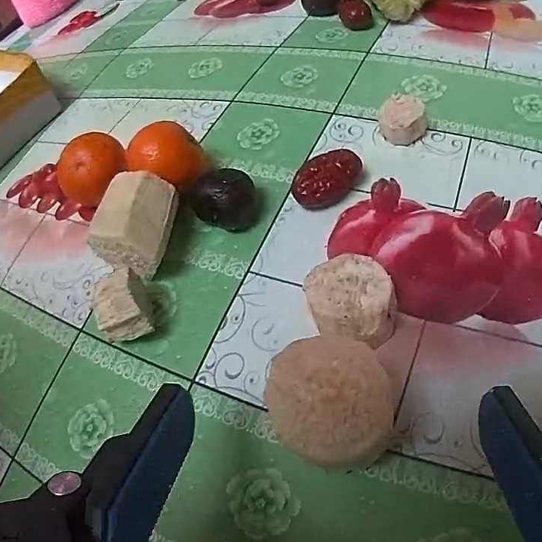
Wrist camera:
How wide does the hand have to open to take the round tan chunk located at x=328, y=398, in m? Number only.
0.032
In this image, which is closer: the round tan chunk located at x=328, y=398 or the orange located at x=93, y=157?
round tan chunk
